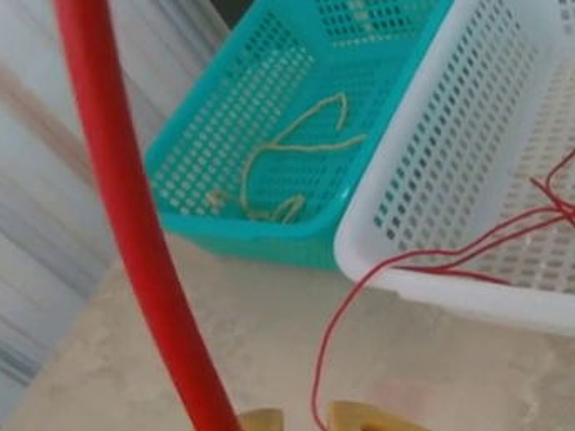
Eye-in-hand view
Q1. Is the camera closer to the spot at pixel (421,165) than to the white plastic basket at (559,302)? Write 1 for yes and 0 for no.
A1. 0

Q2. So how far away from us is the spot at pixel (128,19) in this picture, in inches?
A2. 31.9 in

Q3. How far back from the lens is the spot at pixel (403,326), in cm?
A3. 48.4 cm

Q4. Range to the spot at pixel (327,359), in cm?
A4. 50.3 cm

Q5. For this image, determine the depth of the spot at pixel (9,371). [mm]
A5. 736 mm

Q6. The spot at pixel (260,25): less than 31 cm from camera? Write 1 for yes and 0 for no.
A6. 0

